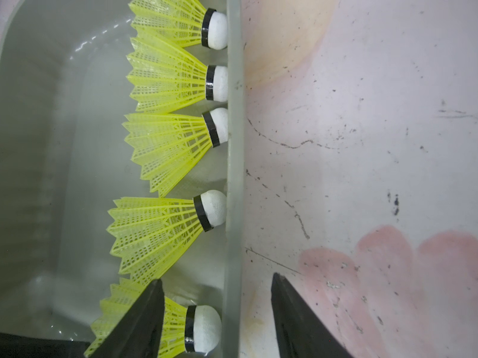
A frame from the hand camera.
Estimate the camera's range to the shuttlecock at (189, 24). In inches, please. 6.5 inches
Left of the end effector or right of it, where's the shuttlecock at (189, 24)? left
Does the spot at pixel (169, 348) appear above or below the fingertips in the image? below
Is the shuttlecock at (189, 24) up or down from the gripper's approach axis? up
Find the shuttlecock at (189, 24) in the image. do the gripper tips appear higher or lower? lower
